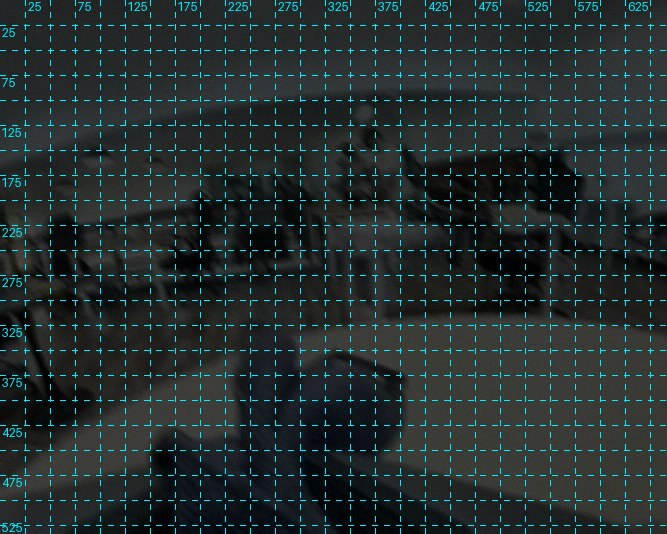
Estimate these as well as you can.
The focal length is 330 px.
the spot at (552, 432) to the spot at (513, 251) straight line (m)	2.18
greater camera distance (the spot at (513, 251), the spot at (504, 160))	spot at (504, 160)
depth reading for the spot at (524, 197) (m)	3.95
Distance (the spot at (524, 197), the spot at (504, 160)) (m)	1.78
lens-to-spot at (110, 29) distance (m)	2.94
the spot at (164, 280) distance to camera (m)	3.85
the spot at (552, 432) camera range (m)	0.29
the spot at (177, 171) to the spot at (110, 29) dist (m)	2.54
